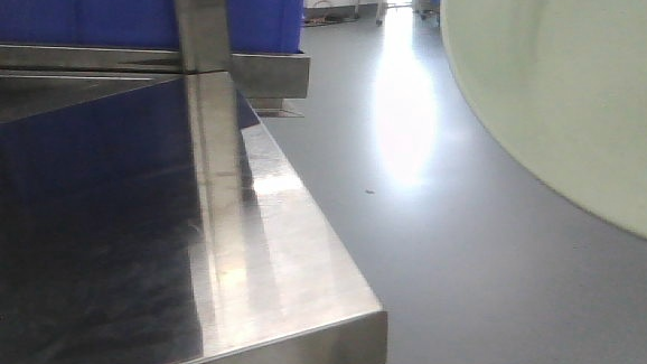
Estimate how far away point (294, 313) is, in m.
0.298
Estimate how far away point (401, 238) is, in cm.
182.5
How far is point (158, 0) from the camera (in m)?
0.787
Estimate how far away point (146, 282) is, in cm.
32.4
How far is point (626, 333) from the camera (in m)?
1.364
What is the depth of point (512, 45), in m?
0.240
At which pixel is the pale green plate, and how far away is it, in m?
(564, 15), 0.241 m
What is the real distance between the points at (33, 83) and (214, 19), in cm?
24.3
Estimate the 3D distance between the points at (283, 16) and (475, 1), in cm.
65.7
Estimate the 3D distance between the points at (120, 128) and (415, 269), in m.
1.050
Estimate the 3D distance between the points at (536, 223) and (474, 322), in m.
0.599
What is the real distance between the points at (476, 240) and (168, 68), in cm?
124.7
